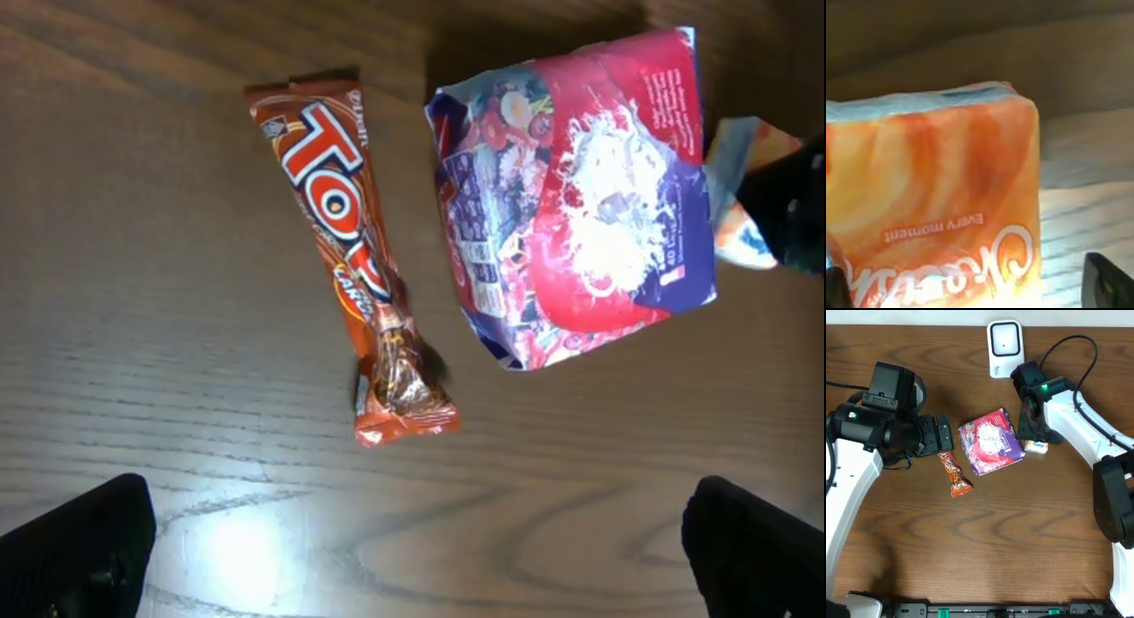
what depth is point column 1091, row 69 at 11.7 centimetres
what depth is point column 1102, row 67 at 11.8 centimetres
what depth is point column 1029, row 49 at 11.4 centimetres
